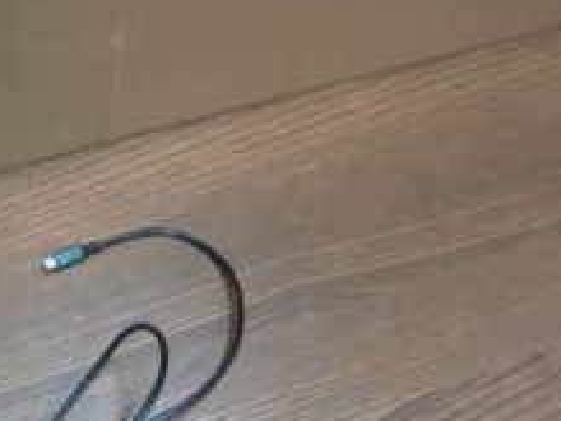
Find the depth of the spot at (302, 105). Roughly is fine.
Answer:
roughly 0.69 meters
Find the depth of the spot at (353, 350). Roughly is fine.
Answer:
roughly 0.59 meters
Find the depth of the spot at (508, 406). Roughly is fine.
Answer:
roughly 0.60 meters
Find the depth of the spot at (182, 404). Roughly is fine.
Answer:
roughly 0.53 meters
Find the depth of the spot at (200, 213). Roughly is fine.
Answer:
roughly 0.62 meters
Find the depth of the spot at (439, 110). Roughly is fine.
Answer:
roughly 0.72 meters
